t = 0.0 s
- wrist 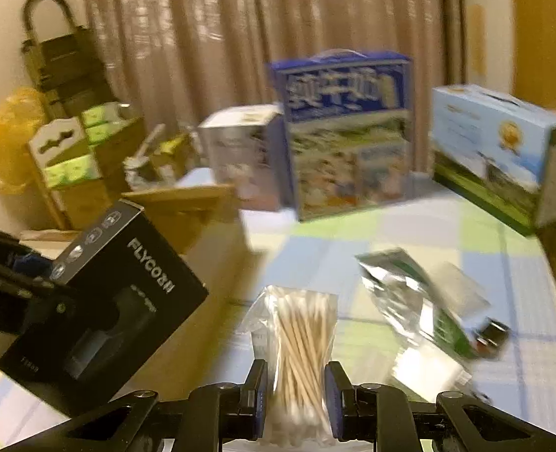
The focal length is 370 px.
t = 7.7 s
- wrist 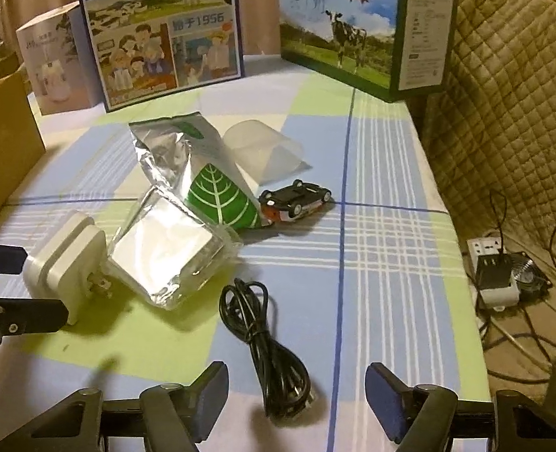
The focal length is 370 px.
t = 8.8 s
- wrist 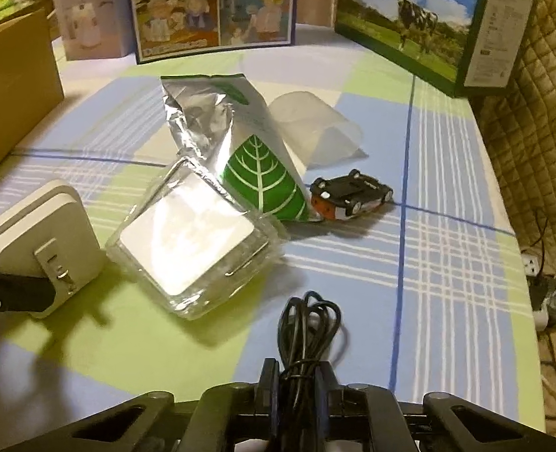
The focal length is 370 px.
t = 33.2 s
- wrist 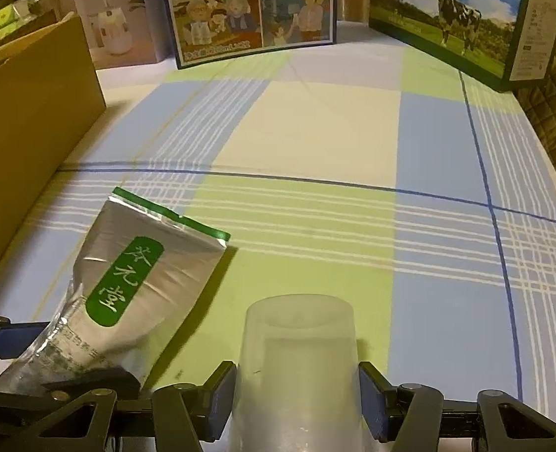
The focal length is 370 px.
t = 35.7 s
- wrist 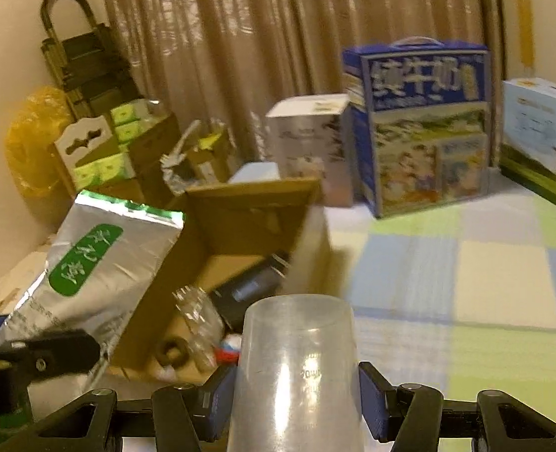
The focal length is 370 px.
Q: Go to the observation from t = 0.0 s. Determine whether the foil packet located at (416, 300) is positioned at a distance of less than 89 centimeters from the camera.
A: Yes
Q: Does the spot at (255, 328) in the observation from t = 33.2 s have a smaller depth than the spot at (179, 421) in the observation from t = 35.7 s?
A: No
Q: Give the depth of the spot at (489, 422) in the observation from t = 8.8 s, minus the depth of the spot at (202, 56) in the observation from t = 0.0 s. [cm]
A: -160.6 centimeters
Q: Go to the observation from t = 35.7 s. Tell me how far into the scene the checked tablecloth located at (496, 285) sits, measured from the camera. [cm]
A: Approx. 43.0 centimeters
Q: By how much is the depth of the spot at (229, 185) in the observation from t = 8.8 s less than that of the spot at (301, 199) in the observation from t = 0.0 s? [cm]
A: 45.2 centimeters
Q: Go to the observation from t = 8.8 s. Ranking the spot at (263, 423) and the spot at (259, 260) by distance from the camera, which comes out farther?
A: The spot at (259, 260)
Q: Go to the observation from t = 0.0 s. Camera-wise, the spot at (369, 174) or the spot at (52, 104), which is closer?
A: The spot at (369, 174)
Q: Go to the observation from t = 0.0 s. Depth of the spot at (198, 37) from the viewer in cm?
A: Approx. 163.0 centimeters
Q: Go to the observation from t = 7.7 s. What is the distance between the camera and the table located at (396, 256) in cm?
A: Approx. 26.1 centimeters
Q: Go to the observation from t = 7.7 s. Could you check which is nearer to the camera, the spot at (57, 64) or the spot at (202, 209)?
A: The spot at (202, 209)
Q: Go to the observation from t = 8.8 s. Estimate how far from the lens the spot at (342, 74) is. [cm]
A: Approx. 42.6 centimeters
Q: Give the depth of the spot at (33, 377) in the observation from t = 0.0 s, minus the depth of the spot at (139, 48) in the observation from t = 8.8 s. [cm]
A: -30.3 centimeters
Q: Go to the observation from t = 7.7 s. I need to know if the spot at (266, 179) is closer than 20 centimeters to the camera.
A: No
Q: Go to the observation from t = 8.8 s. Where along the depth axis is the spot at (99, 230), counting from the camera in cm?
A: Approx. 23.8 centimeters
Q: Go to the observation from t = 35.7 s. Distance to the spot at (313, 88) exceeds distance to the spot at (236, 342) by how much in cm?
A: Approx. 119.9 centimeters
